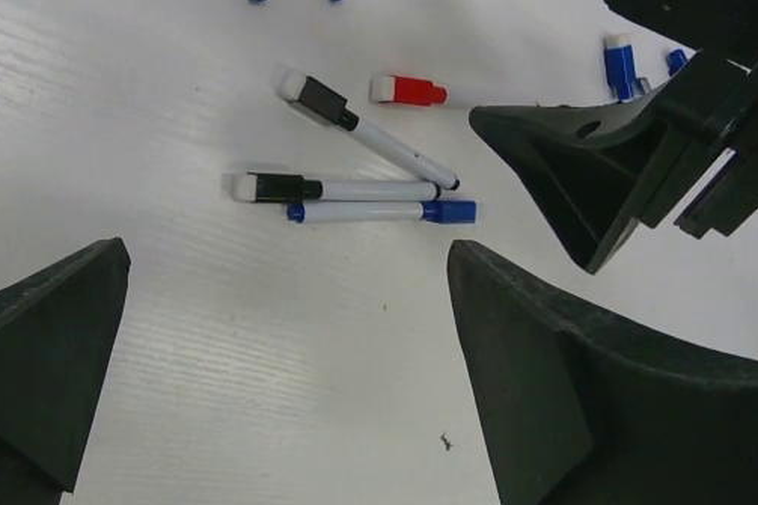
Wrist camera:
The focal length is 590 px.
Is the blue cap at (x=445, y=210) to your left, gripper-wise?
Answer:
no
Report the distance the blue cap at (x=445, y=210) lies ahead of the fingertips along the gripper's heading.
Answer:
9.7 cm along the approach axis.
